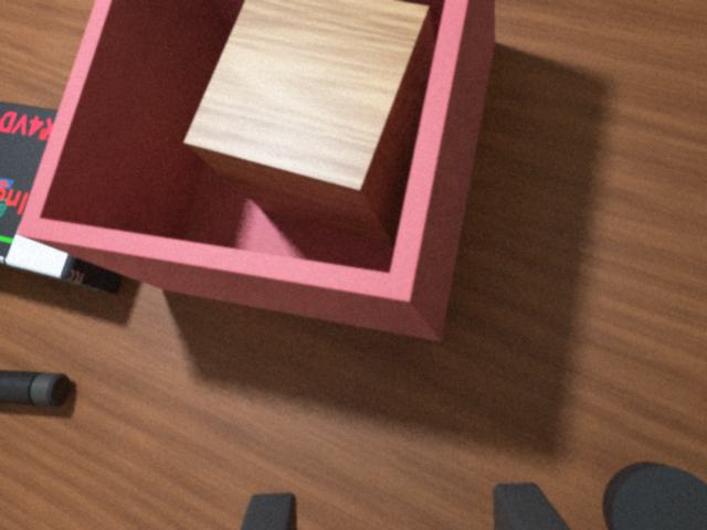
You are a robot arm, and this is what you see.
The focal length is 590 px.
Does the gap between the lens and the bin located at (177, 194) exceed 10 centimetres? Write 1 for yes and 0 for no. 1
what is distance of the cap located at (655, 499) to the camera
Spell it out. fourteen centimetres
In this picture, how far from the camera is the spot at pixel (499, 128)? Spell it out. nineteen centimetres
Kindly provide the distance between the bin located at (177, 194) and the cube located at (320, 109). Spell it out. eight centimetres
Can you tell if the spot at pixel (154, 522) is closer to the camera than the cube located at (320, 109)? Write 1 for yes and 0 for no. 0
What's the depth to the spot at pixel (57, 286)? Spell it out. twenty-two centimetres
